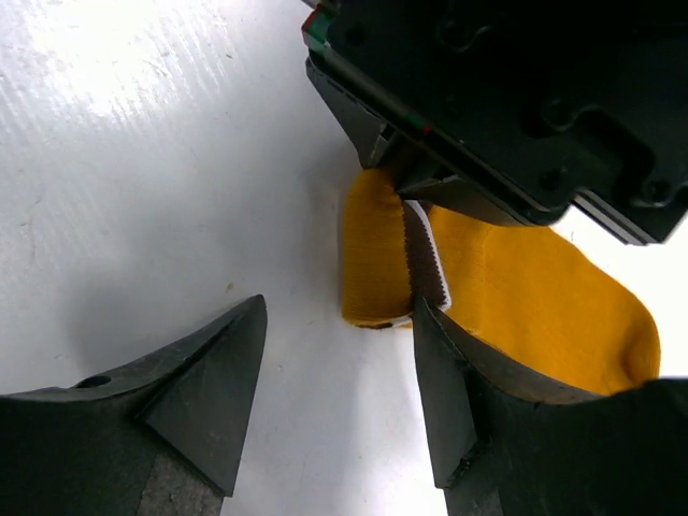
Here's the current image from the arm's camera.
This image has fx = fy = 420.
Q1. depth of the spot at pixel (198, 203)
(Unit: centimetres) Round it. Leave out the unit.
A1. 14

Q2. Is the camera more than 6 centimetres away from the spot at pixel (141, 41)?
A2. yes

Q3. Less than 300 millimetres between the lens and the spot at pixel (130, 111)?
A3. yes

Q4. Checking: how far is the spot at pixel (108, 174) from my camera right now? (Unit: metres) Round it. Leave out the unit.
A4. 0.13

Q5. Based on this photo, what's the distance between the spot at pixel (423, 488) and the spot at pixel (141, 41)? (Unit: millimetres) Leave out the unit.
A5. 214

